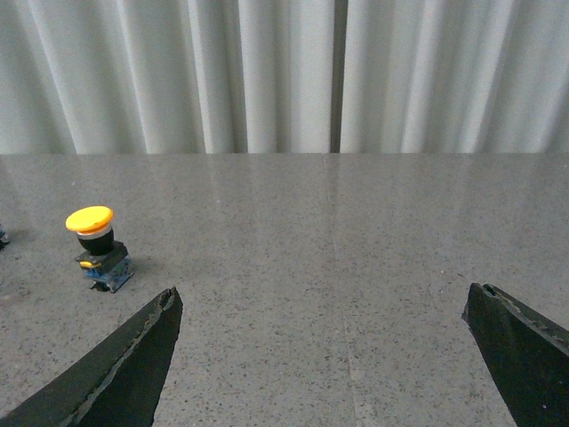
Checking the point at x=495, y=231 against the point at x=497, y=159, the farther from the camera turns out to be the point at x=497, y=159.
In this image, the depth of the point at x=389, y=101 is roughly 67 cm.
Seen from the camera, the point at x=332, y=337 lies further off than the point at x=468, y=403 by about 5 cm.
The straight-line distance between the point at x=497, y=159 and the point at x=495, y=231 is 28 cm.
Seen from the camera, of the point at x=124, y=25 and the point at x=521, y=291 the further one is the point at x=124, y=25.
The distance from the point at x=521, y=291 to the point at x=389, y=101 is 44 cm.
